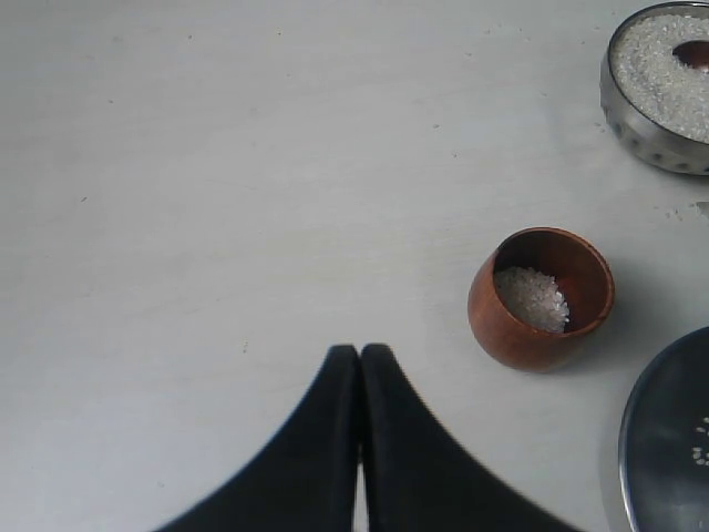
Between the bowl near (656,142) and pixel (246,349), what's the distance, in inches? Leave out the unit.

12.4

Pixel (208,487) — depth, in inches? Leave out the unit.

13.1

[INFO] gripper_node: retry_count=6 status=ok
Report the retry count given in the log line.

The retry count is 6.

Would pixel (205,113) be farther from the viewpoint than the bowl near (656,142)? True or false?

True

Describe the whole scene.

A pale, mostly bare surface fills the view, with a few containers along the right side. A round silvery container at the top right holds many whitish grains and a dark brown object, and a reddish-brown cup below it holds a smaller amount of similar grains. A dark round dish is partly visible at the lower right, and the dark gripper fingers reach in from the bottom edge.

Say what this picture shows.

It shows dark gripper fingers over a pale surface with a reddish-brown cup of whitish grains, a silvery container of grains and a dark round dish on the right.

